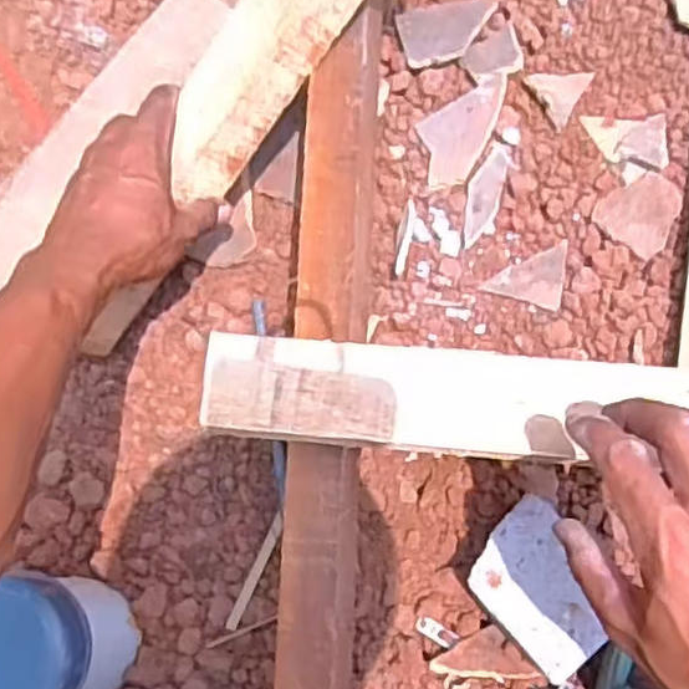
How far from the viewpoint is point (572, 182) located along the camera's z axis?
2.092ft

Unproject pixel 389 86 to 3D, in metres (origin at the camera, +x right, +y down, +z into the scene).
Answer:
(0.038, -0.195, 0.676)

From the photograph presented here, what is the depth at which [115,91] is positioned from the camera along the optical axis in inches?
26.18

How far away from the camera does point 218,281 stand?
2.195 feet

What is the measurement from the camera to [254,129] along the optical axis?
58.2 centimetres

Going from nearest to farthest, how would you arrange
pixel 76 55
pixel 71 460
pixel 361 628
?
pixel 361 628 → pixel 71 460 → pixel 76 55

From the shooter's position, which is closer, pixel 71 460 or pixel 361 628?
pixel 361 628

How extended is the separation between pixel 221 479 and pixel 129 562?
0.285 feet

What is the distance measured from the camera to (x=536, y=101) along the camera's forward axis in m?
0.659

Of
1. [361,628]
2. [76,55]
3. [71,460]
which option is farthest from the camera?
[76,55]

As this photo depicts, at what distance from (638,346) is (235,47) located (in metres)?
0.330

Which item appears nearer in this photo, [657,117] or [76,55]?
[657,117]

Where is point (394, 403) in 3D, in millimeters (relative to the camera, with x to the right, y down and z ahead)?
(29, 33, 468)

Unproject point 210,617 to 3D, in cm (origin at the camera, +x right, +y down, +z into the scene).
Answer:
(-9.4, 19.5, 60.2)

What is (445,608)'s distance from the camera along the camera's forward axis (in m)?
0.560

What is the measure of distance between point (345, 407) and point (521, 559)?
0.505ft

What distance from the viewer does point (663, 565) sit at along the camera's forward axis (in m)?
0.324

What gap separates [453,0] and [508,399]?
0.369 metres

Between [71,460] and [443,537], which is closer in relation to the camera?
[443,537]

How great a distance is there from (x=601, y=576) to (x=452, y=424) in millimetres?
125

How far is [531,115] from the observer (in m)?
0.658

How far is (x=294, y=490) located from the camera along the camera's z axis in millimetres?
497

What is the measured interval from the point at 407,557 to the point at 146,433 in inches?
8.68
